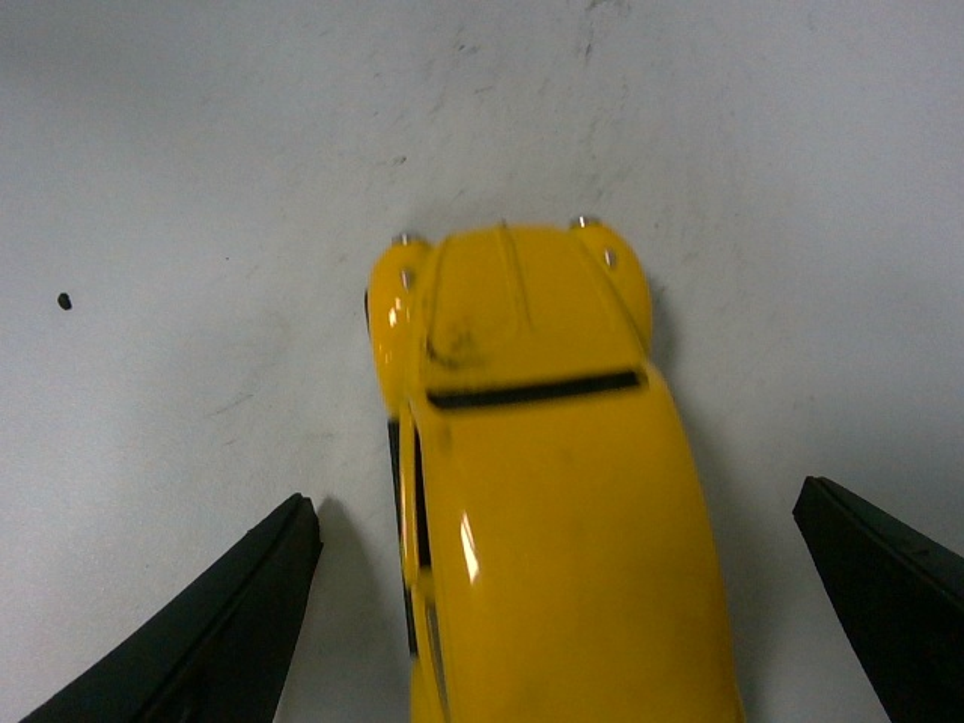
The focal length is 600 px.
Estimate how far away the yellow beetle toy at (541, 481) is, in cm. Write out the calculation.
Physical size ≈ 4.3 cm
Edge pixels: (395, 498), (695, 464)
Size in pixels = sqrt((695 - 395)^2 + (498 - 464)^2) = 302 px
Depth = focal length * physical size / size in pixels = 600 * 4.3 / 302 = 8.5 cm
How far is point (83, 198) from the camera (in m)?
0.12
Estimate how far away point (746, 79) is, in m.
0.14
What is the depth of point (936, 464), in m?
0.12
